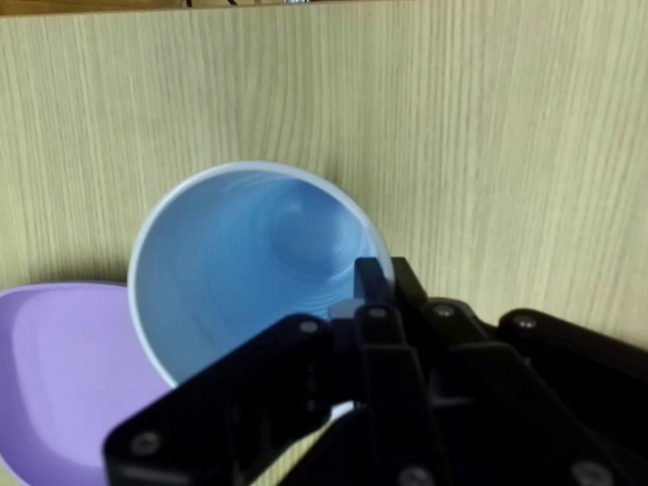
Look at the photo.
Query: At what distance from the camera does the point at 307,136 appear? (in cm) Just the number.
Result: 30.9
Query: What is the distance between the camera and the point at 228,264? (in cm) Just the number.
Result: 22.7
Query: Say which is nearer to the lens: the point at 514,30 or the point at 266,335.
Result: point at 266,335
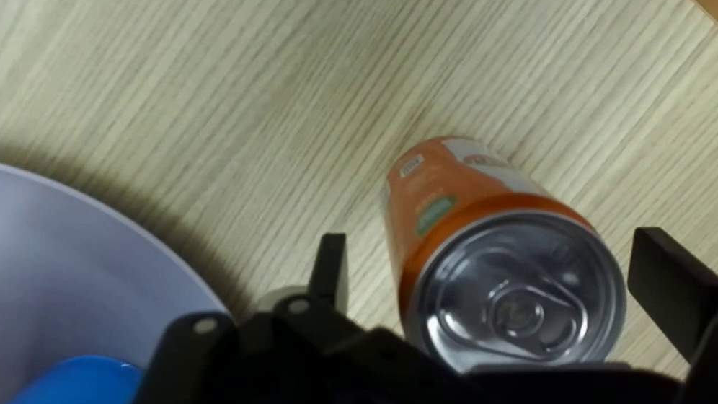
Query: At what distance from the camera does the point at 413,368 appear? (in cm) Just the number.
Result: 8.9
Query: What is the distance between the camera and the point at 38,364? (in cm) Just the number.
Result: 24.5
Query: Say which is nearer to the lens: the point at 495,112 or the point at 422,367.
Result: point at 422,367
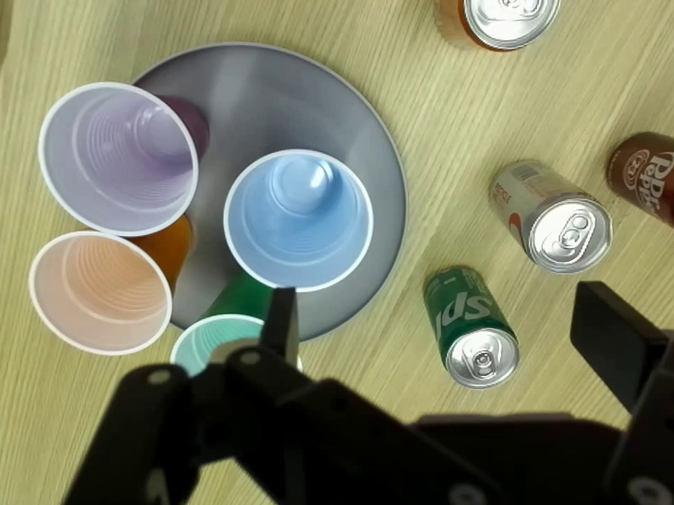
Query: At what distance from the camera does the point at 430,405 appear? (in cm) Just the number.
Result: 52.2
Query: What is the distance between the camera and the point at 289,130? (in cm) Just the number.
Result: 41.6
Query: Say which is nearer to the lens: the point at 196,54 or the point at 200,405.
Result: point at 200,405
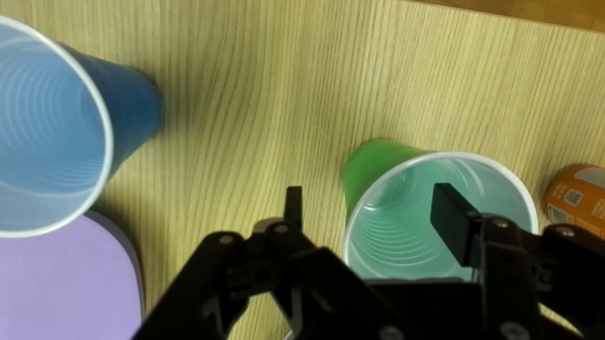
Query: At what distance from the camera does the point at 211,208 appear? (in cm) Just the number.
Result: 28.1
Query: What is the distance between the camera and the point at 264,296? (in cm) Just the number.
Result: 30.4
